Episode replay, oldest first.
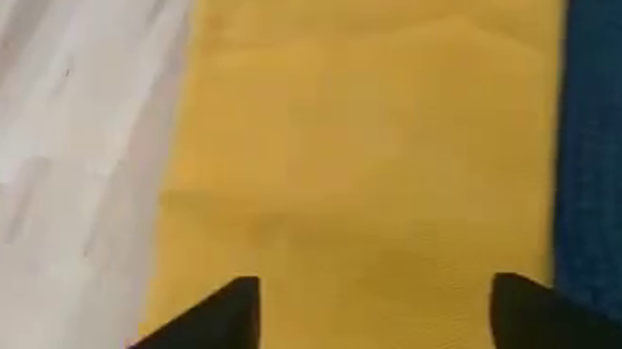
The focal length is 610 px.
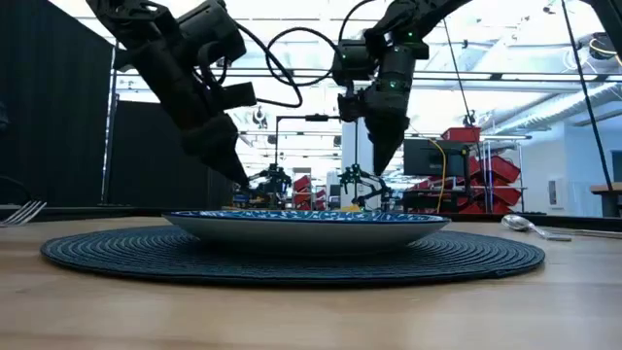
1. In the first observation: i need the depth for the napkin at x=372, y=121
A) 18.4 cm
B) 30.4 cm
A) 18.4 cm
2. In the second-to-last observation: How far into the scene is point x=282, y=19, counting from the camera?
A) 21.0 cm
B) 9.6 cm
A) 21.0 cm
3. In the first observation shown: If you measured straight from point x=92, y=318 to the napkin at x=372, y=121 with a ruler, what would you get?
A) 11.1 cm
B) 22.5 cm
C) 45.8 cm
A) 11.1 cm
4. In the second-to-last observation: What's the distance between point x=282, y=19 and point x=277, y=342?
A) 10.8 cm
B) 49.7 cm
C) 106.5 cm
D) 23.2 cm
A) 10.8 cm
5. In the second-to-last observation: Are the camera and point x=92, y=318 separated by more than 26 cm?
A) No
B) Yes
A) No
